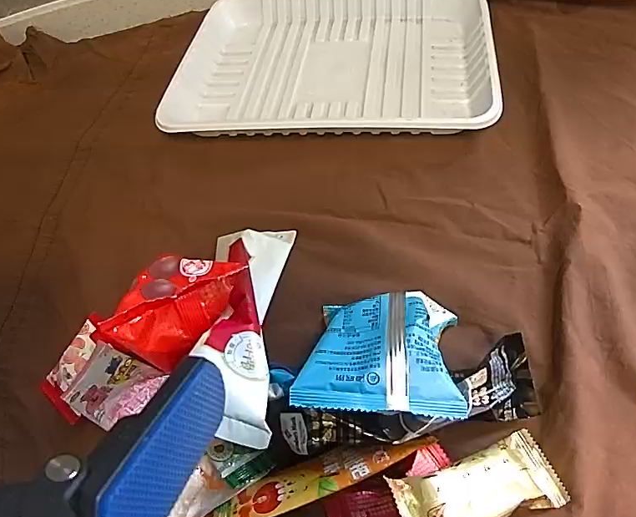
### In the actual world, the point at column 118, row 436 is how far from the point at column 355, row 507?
The point at column 118, row 436 and the point at column 355, row 507 are 19.3 cm apart.

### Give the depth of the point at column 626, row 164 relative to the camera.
The estimated depth of the point at column 626, row 164 from the camera is 33.7 cm.

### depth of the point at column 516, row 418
Along the camera's viewing axis, the point at column 516, row 418 is 26.0 cm out.

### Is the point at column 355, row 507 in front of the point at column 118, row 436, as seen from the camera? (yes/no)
No.

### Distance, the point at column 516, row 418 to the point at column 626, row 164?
The direct distance between the point at column 516, row 418 and the point at column 626, row 164 works out to 22.1 cm.

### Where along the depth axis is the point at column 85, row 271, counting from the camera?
The point at column 85, row 271 sits 36.8 cm from the camera.

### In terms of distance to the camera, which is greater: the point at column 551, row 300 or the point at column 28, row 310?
In terms of distance to the camera, between the point at column 551, row 300 and the point at column 28, row 310 the larger belongs to the point at column 28, row 310.

